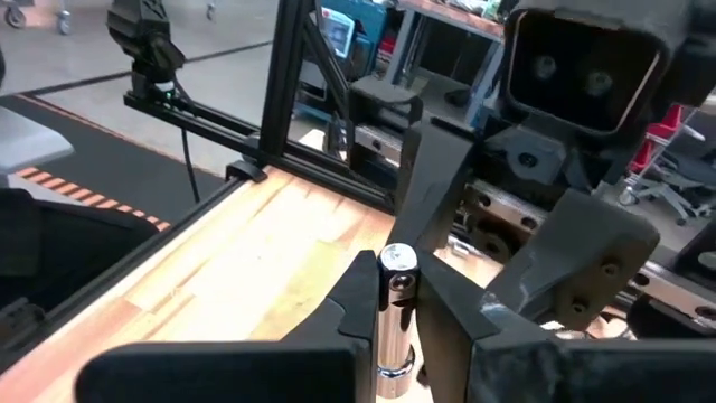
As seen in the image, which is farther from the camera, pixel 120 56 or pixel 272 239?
pixel 120 56

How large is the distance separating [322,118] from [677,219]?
323.6 centimetres

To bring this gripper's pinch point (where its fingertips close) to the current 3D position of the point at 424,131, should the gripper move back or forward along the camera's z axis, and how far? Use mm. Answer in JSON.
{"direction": "forward", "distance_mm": 39}

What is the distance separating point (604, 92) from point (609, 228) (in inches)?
1.89

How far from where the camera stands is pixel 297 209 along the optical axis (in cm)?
52.0

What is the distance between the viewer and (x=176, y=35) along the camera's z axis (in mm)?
3173

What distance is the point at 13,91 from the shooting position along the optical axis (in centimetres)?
187.6

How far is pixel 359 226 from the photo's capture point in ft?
1.735

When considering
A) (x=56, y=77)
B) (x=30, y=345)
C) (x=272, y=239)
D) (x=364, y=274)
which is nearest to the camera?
(x=364, y=274)

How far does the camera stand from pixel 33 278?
0.498 meters

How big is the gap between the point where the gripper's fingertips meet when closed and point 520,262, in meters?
0.043

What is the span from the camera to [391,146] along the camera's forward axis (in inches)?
6.98

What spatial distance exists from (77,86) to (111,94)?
173 millimetres

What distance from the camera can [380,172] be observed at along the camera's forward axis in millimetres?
208

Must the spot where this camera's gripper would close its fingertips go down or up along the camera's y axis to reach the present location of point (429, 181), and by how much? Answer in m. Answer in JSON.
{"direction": "up", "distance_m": 0.027}

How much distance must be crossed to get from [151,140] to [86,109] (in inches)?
17.33

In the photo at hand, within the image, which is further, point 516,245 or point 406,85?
point 406,85

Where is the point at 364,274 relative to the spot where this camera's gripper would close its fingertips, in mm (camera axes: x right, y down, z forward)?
(-9, -1, -22)

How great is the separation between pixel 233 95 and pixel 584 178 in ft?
8.864

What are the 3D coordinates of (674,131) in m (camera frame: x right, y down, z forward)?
(2.538, -0.576, 2.896)

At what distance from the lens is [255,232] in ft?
1.513

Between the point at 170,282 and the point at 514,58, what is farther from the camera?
the point at 170,282

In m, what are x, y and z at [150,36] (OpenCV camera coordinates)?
(-0.317, -0.253, 0.545)

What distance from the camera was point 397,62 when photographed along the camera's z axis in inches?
87.61

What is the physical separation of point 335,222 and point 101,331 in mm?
296

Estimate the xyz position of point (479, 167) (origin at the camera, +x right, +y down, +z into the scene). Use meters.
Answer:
(0.052, -0.016, 0.158)

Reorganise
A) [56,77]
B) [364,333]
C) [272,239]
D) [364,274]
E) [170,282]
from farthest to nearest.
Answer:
[56,77] > [272,239] > [170,282] > [364,274] > [364,333]
